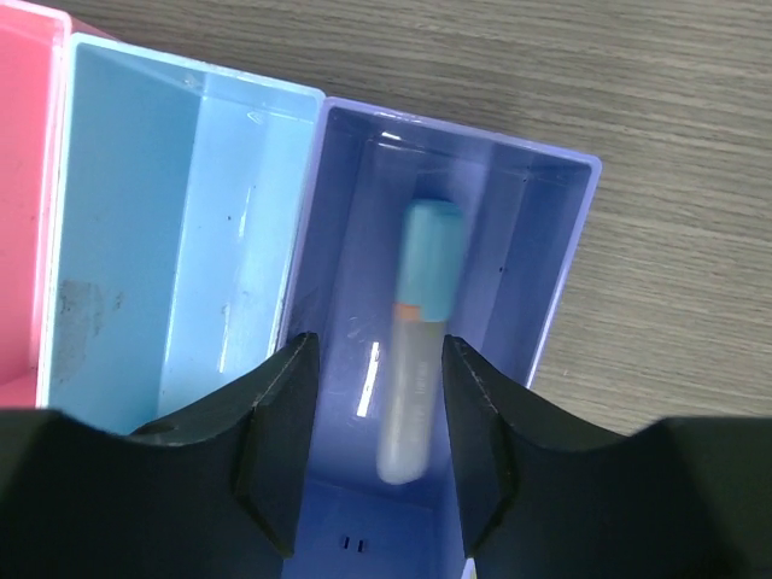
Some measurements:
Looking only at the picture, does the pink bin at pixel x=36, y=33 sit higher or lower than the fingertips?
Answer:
higher
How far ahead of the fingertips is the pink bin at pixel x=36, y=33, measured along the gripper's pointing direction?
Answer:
about 0.120 m
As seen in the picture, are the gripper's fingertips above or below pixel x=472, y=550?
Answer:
above
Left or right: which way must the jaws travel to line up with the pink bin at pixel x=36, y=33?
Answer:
left
